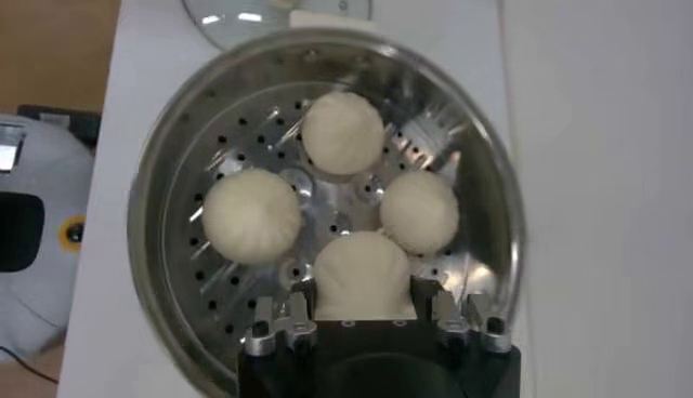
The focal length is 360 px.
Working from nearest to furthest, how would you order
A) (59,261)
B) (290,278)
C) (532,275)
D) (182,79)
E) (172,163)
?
(172,163), (290,278), (182,79), (532,275), (59,261)

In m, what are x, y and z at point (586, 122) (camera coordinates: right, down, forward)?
(0.424, -0.148, 0.631)

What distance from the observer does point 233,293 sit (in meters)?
0.286

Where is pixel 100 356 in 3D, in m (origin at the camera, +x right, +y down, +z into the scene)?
(-0.263, 0.159, 0.373)

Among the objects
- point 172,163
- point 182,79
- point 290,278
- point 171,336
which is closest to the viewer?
point 171,336

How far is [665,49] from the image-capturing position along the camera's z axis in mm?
731

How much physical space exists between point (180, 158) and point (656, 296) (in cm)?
75.9

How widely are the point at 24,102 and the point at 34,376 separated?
0.773 meters

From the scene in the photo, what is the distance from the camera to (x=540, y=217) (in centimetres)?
56.5

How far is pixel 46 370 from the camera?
0.950 metres

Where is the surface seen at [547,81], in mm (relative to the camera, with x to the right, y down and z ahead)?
(346, -216, 618)

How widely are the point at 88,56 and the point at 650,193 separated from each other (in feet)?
4.963

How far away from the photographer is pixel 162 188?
0.886 ft

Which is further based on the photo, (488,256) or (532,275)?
(532,275)

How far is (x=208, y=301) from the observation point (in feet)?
0.915

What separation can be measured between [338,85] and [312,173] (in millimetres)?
93

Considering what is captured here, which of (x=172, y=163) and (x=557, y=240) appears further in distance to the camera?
(x=557, y=240)

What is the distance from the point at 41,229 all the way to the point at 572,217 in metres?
1.072

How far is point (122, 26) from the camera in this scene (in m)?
0.457

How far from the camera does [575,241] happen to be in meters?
0.575

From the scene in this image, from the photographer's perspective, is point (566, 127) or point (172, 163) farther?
point (566, 127)

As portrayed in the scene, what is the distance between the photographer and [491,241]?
12.31 inches

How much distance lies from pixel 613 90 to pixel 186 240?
0.764m
